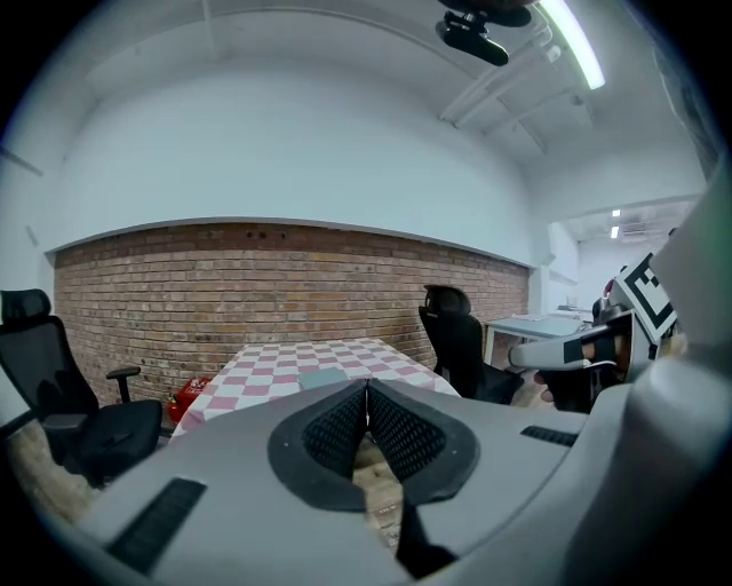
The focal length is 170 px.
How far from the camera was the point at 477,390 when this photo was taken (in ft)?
2.61

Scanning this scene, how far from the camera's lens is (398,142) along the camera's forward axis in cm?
102.2

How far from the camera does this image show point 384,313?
114.5cm

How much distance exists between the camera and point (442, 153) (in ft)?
3.87

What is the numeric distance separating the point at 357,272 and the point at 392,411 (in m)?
1.02

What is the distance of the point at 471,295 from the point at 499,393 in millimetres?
899

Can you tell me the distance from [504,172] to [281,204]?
2.64m

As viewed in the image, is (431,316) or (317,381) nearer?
(317,381)

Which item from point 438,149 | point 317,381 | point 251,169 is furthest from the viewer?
point 438,149

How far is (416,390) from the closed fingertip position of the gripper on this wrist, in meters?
0.03

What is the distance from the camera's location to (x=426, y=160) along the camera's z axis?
111.1cm

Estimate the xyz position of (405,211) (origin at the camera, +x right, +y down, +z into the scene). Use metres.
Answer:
(0.251, -0.538, 1.041)

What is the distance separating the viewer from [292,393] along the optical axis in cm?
45.8

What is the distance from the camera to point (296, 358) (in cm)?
72.5

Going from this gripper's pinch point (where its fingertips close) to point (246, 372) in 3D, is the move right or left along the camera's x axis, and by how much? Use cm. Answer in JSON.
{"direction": "left", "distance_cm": 46.2}

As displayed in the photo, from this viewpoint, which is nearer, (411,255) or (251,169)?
(251,169)

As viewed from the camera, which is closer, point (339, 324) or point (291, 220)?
point (291, 220)

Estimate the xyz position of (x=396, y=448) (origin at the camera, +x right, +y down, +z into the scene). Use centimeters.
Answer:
(1.5, 8.0, 7.2)

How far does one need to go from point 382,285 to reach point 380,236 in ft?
1.09

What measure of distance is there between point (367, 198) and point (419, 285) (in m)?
0.70

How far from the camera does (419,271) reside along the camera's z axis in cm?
124.4

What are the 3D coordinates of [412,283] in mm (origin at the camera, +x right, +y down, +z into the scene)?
(330, -79, 1223)

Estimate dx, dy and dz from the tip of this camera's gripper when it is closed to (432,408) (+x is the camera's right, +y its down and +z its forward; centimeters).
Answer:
(2.2, -0.2, -4.3)

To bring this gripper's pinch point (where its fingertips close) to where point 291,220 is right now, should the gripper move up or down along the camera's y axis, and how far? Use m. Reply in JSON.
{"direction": "up", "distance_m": 0.439}

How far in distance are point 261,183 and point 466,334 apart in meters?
1.28

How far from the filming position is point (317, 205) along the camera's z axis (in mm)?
845

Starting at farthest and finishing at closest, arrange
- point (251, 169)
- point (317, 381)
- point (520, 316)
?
point (520, 316)
point (251, 169)
point (317, 381)
